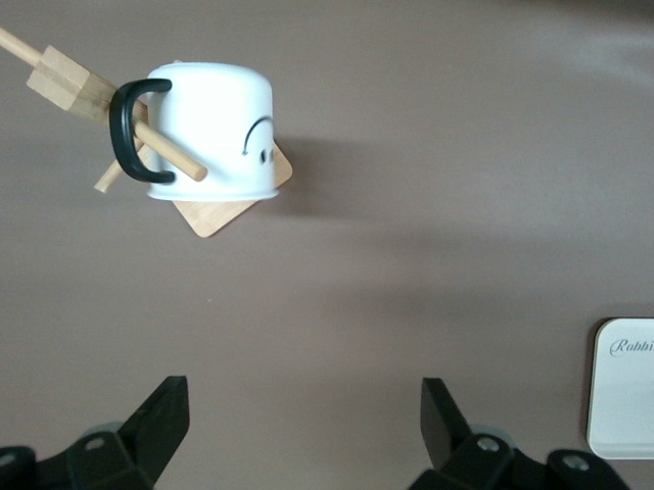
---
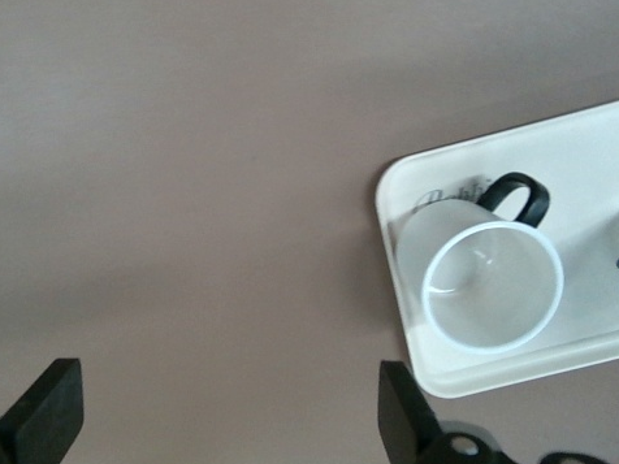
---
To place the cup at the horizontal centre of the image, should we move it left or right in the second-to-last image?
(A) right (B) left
A
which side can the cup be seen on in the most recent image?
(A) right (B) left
A
